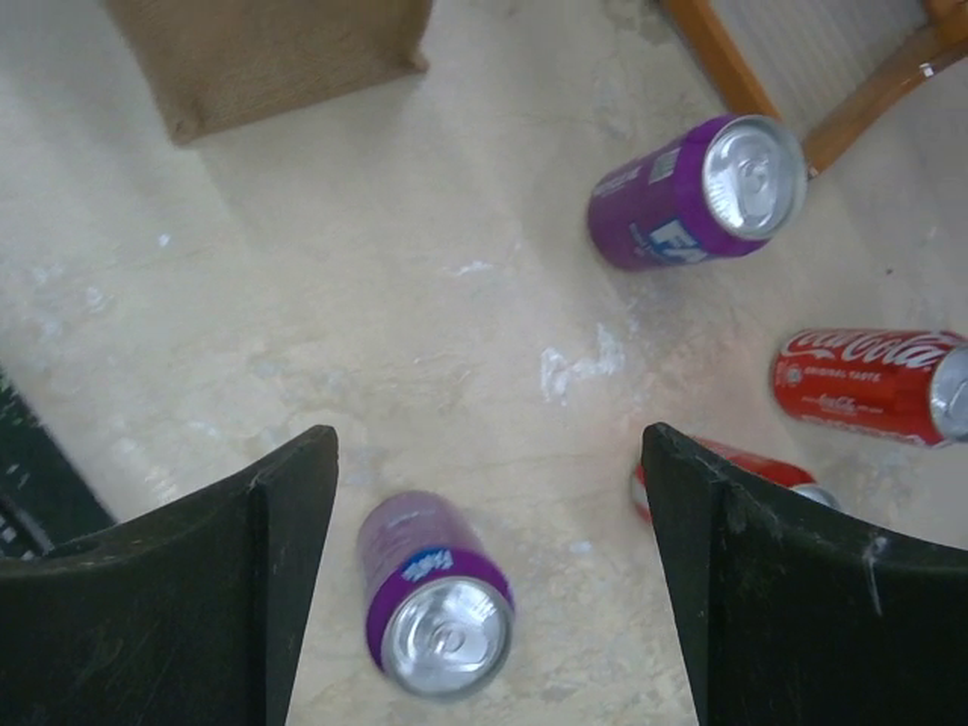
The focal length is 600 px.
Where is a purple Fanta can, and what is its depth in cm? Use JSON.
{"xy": [707, 197], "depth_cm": 25.8}
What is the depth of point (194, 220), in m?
0.306
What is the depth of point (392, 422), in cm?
34.1
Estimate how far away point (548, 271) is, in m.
0.360
